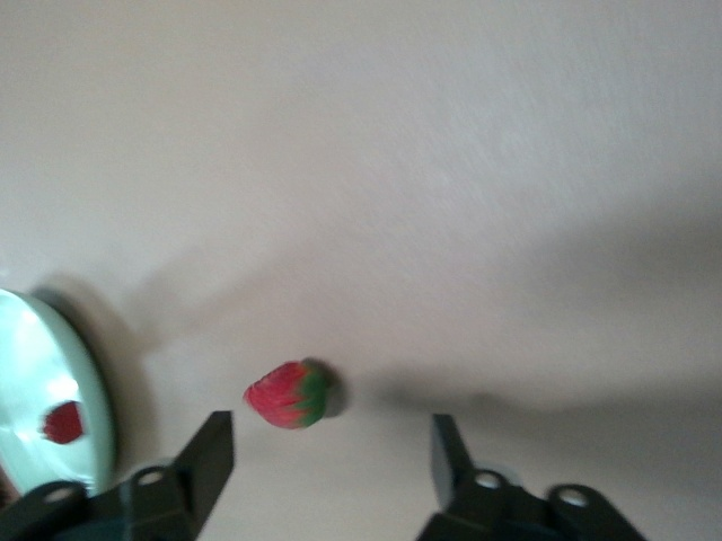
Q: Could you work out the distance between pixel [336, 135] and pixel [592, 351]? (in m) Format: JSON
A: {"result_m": 0.131}
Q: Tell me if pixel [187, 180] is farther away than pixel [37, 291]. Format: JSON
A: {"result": false}
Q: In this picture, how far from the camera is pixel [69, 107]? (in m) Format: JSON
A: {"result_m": 0.287}
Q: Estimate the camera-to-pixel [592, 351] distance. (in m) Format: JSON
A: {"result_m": 0.150}
